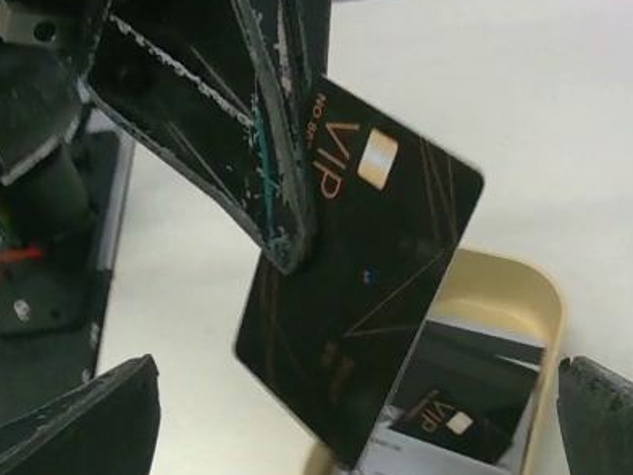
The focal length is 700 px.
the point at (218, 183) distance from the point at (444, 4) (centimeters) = 54.8
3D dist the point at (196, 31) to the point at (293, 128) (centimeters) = 4.0
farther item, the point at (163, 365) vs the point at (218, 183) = point at (163, 365)
